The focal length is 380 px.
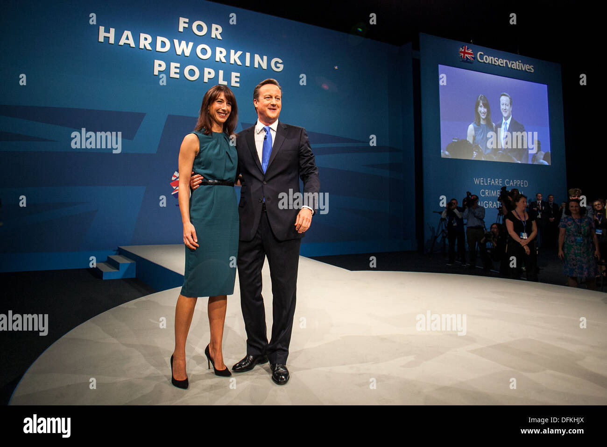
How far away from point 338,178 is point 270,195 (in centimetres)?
601

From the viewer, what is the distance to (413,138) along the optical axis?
328 inches

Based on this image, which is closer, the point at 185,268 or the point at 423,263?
the point at 185,268

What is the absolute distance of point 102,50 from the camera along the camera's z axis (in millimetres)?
5793

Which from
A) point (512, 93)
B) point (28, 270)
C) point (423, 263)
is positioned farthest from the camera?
point (512, 93)

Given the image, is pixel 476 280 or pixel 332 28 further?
pixel 332 28

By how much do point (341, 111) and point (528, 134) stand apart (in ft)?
17.3

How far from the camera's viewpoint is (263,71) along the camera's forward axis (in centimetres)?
698

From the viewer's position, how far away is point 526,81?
9.72 meters

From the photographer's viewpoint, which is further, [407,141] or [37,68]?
[407,141]

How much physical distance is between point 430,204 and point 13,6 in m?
7.81

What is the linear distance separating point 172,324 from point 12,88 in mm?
5045

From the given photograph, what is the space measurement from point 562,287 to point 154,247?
523 centimetres

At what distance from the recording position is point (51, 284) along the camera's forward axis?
4.54 metres

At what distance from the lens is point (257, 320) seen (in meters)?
1.71

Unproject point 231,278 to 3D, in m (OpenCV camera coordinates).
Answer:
(-0.30, 0.23, 1.61)

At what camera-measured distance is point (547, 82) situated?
10.1 metres

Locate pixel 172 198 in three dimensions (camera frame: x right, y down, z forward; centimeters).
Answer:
(-214, -42, 624)

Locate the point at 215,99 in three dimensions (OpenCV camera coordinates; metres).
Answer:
(-0.37, -0.52, 1.62)

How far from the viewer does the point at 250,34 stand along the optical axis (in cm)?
688

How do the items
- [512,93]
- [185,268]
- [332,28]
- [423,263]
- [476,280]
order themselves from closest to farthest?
[185,268] < [476,280] < [423,263] < [332,28] < [512,93]

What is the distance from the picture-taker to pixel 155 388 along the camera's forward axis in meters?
1.46

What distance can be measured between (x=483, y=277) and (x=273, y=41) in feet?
18.4
